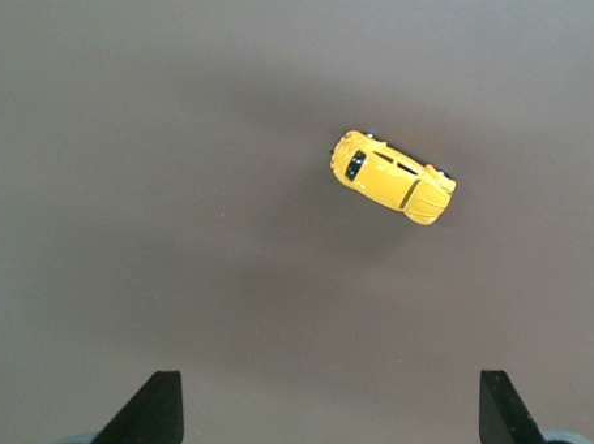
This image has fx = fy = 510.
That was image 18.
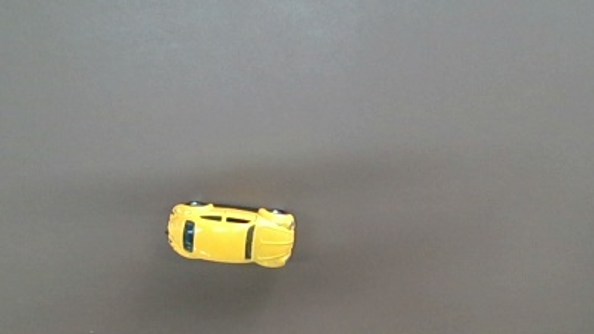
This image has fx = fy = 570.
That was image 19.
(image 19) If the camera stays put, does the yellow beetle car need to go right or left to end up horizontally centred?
right
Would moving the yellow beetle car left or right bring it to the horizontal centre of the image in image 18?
left
